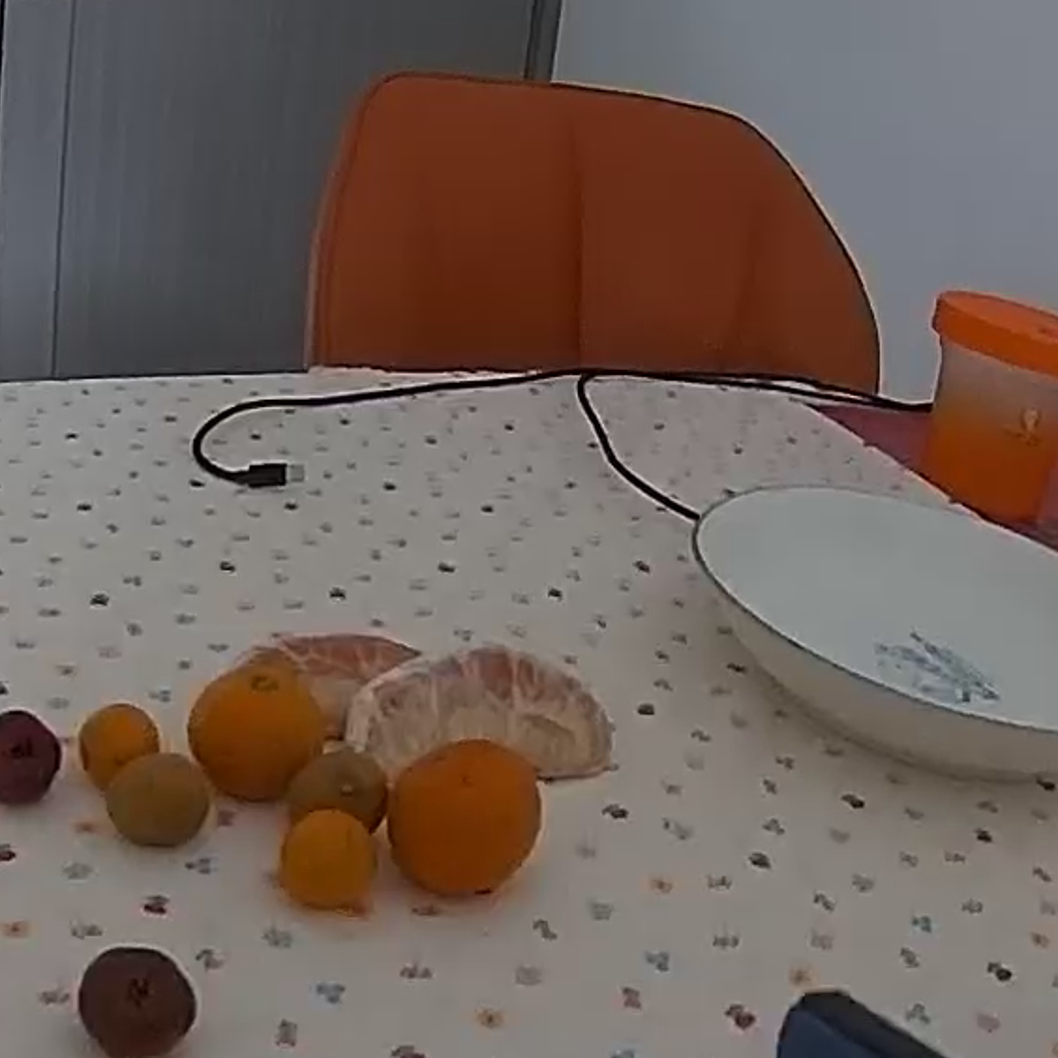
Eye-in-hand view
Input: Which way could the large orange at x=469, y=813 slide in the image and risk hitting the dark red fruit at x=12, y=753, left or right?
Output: left
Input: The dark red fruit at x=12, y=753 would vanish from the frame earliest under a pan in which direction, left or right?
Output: right
